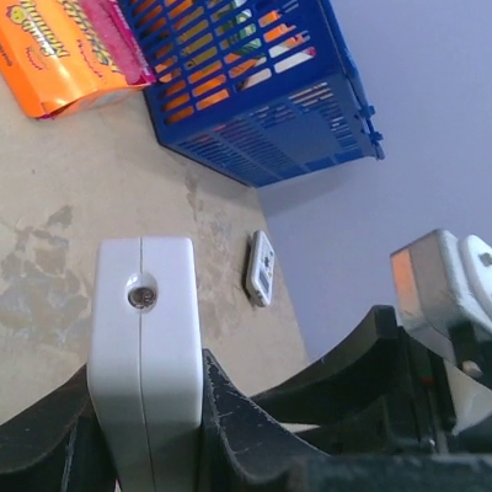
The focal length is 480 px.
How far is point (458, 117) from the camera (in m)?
0.725
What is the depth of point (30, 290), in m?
0.288
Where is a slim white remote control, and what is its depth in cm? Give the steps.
Position in the image: (144, 352)
Opposite edges: (92, 398), (202, 402)
Span in the image = √((202 − 92)² + (402 − 398)²) = 110 px
Physical span ≈ 2.0 cm
Depth = focal length × physical span ÷ span in the image = 480 × 2.0 ÷ 110 = 8.7 cm
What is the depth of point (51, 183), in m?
0.336
